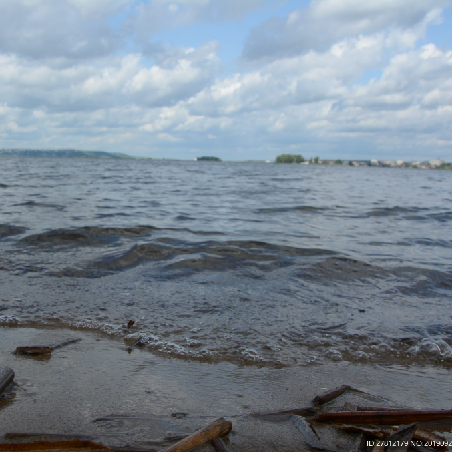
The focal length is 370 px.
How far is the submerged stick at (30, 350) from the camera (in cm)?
374.2
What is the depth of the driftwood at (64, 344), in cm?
405.9
